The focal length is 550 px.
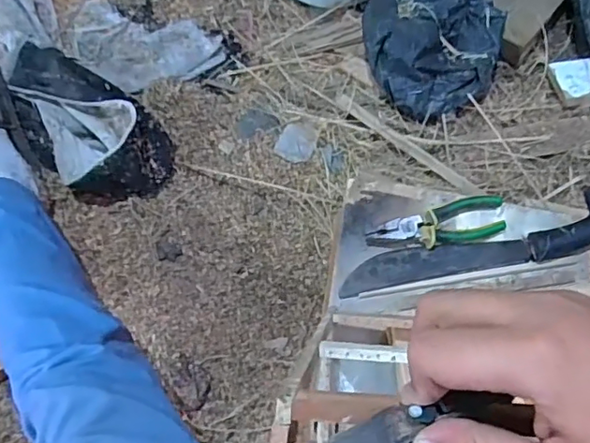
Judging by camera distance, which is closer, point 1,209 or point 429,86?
point 1,209

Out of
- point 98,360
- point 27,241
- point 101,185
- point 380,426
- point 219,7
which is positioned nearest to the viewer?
point 380,426

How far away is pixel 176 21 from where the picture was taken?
106.6cm

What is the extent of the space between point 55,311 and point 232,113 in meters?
0.433

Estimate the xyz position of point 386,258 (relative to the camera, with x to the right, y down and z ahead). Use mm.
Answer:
(107, 43, 633)

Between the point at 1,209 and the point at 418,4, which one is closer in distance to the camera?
the point at 1,209

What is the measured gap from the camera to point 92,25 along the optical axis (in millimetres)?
1027

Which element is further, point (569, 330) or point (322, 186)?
point (322, 186)

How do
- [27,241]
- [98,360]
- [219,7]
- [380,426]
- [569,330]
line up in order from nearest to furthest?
[569,330], [380,426], [98,360], [27,241], [219,7]

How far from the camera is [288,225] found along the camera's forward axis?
2.934ft

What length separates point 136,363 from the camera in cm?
63.9

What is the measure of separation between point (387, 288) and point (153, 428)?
0.928 feet

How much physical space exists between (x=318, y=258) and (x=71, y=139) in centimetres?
44.1

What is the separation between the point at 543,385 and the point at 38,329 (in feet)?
2.005

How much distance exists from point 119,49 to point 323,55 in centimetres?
36.4

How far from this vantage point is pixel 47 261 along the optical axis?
743 millimetres

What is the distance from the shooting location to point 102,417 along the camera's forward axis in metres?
0.544

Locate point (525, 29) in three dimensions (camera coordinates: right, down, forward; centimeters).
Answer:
(39.6, -32.9, 91.1)

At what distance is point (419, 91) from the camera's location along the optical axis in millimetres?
902

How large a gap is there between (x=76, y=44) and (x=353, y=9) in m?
0.504

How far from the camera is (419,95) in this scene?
35.55 inches

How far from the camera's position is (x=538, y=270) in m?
0.641

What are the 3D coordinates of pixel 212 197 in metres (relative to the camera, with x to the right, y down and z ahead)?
(-0.135, -0.040, 0.928)
